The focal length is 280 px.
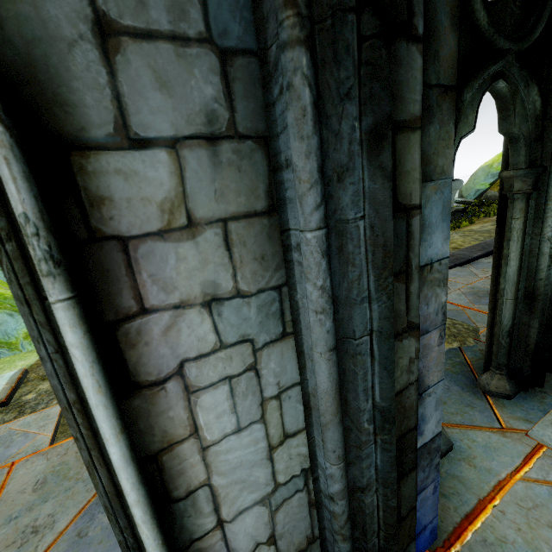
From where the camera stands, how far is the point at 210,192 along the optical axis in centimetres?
79

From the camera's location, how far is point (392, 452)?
117cm

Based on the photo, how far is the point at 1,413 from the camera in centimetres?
400

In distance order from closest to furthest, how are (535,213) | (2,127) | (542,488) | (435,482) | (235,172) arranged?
(2,127), (235,172), (435,482), (542,488), (535,213)

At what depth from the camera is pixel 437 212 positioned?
1171 mm

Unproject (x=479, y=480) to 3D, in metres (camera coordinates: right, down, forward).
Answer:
(1.55, 1.56, 2.10)

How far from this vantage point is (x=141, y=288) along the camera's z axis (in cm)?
74

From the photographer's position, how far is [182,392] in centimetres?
87

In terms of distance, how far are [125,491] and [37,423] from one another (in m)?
4.06

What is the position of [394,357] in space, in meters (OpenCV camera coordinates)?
(0.46, 0.31, 1.06)

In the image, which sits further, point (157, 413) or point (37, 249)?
point (157, 413)

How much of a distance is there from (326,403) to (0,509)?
3.28 metres

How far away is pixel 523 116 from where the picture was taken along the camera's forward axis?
6.88ft

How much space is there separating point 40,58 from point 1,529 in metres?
3.45

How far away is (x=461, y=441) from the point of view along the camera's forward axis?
243 centimetres

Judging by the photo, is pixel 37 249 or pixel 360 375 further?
pixel 360 375

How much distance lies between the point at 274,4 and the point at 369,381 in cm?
127

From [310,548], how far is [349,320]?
118cm

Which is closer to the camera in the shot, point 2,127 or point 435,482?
point 2,127

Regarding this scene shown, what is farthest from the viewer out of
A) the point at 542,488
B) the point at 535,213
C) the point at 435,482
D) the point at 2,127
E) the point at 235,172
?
the point at 535,213

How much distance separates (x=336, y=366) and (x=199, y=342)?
20.2 inches

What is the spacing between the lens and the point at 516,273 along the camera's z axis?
252cm

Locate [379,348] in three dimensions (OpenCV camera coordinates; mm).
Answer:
(392, 275, 1040)
